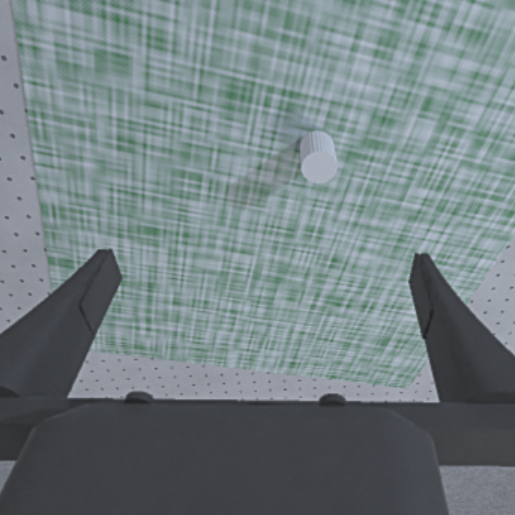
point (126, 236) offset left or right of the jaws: Left: 3.5in.
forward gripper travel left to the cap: 3.1in.
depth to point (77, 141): 8.1in.
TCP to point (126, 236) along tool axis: 3.7in.
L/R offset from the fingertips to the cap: Right: 0.6in.
